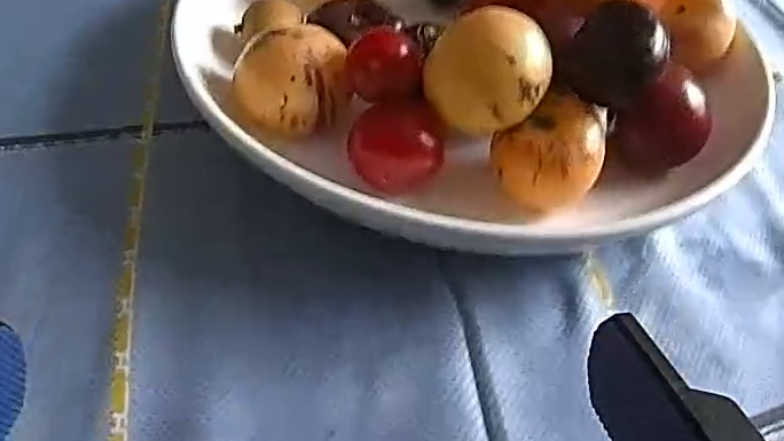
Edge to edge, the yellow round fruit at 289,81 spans 4.1 centimetres.
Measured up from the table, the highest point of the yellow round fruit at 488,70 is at 6.6 centimetres.
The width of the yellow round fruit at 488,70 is 4.4 centimetres.
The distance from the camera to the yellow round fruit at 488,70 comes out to 21.7 centimetres.
